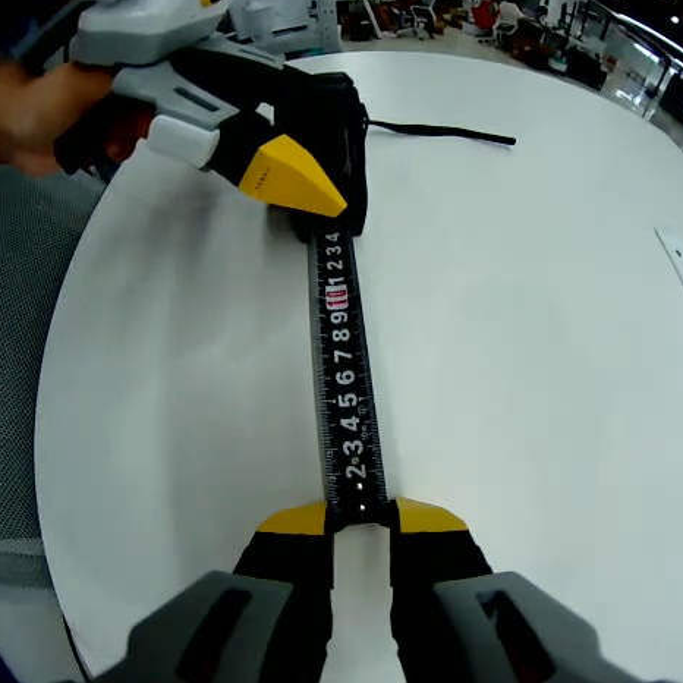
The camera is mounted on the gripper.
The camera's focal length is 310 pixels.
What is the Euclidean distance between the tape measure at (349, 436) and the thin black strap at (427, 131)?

24.7 centimetres

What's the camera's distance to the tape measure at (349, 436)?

11.8 centimetres

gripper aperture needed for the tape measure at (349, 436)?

2.3 centimetres

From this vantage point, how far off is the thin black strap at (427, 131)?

20.9 centimetres

